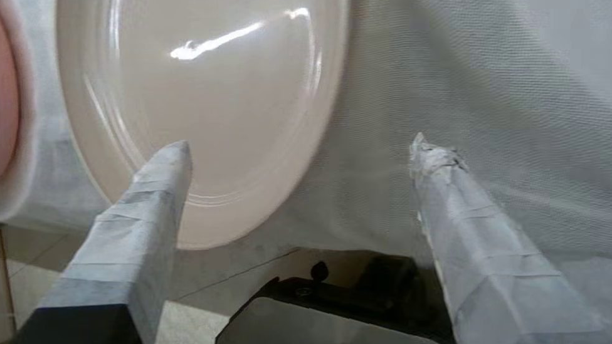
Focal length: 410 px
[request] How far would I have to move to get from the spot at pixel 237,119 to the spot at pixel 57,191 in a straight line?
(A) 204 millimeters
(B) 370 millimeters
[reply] A
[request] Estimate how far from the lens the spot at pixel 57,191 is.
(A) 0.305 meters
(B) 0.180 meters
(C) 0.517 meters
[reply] A
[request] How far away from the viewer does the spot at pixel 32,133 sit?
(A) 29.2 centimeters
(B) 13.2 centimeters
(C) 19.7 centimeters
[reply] A
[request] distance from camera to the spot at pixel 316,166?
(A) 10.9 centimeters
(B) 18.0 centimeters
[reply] B
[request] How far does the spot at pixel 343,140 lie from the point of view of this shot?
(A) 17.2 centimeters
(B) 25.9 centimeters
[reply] A
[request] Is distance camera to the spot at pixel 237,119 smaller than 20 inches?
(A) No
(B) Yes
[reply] B
